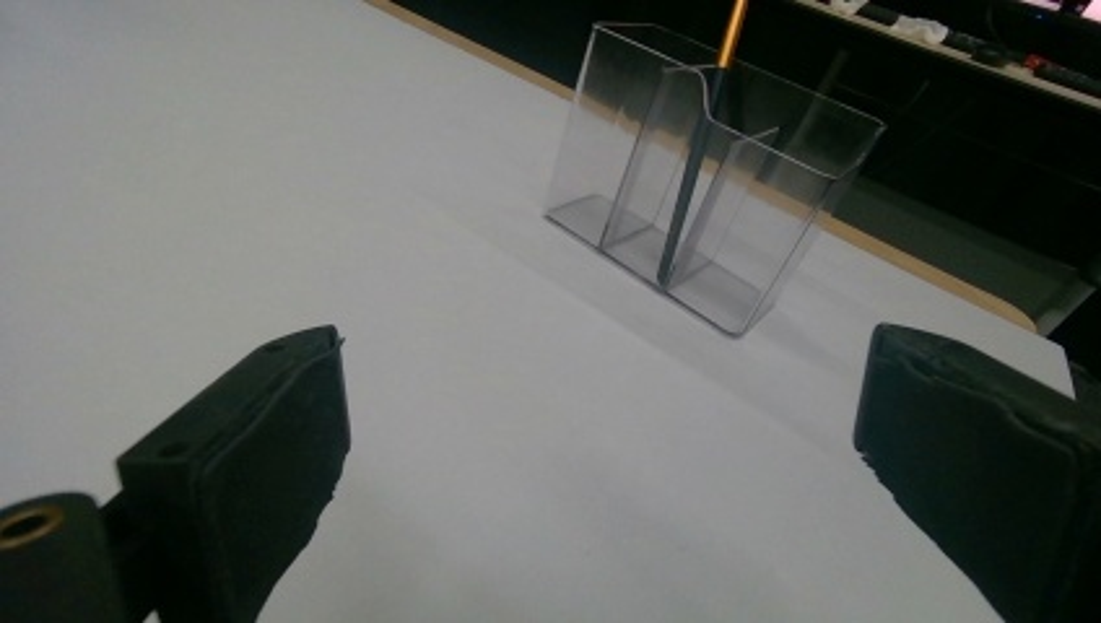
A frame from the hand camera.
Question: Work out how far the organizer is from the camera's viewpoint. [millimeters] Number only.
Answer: 247

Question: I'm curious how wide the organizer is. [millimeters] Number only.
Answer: 129

